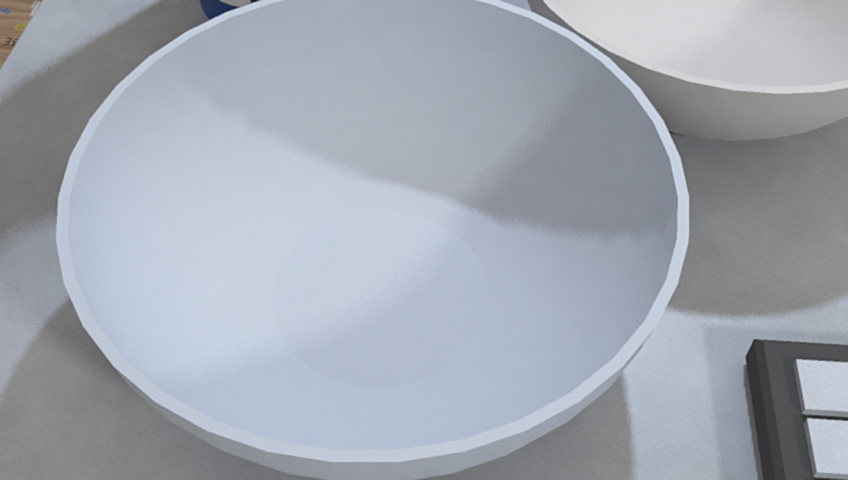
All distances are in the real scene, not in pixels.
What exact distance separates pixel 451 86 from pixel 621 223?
0.258ft

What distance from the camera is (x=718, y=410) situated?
0.299 meters

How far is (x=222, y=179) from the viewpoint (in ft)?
1.083

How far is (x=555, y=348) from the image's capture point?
0.296m

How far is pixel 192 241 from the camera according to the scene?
12.49 inches

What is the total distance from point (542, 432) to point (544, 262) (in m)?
0.090

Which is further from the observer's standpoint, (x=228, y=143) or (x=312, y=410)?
(x=228, y=143)

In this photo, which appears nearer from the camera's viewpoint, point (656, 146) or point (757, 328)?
point (656, 146)

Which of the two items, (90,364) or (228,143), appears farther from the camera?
(228,143)

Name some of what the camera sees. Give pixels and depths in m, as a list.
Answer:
- bowl (373, 232): 0.335 m

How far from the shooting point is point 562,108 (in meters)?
0.325

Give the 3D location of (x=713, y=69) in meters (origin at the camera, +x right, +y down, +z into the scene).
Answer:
(0.110, -0.065, 0.386)

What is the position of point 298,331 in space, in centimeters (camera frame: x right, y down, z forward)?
(-3.8, 2.8, 31.1)

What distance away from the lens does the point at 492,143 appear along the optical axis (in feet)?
1.117

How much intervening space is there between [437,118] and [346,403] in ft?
0.349

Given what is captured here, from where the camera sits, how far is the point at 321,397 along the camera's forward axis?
0.295m

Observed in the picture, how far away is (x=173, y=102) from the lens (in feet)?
1.039
